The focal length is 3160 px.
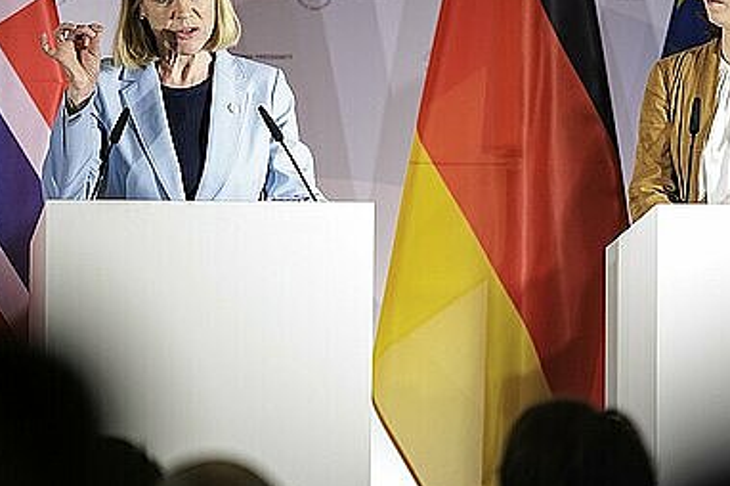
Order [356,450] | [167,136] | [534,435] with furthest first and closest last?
1. [167,136]
2. [356,450]
3. [534,435]

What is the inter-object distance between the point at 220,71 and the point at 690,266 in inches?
150

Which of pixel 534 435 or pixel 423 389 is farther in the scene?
pixel 423 389

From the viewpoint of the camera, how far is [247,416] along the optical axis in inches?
225

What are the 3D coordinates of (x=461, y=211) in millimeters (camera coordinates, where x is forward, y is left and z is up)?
(9379, -286, 93)

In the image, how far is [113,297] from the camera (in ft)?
19.2

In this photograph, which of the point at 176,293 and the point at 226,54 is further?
the point at 226,54

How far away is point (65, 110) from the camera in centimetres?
907

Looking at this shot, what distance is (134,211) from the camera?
231 inches

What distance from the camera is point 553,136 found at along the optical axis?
939 centimetres

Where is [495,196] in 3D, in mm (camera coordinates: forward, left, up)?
(9392, -389, 139)

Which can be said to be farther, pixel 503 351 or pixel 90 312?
pixel 503 351

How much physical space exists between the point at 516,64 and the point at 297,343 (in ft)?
12.2

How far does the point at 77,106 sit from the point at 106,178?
765 millimetres

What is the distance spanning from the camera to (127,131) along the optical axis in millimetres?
8752

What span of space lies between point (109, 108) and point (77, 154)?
35 centimetres

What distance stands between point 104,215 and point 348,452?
2.10ft

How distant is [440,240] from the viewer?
9.38 m

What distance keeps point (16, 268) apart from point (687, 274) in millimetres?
4323

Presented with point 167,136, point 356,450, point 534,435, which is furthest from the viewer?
point 167,136

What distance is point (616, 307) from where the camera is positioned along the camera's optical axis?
7865 mm

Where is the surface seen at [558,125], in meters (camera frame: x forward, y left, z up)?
(9.40, -0.58, 0.35)

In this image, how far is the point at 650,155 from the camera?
902cm
